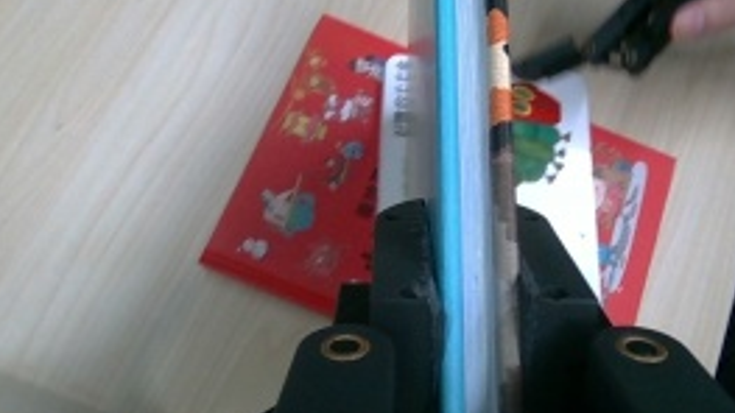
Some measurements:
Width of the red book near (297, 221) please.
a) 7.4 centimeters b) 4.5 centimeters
a
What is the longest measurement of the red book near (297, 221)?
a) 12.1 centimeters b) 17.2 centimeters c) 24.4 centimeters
b
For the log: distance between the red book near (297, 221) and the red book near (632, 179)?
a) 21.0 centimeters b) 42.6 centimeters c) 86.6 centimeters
a
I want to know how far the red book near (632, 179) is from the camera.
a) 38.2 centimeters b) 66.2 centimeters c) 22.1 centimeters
a
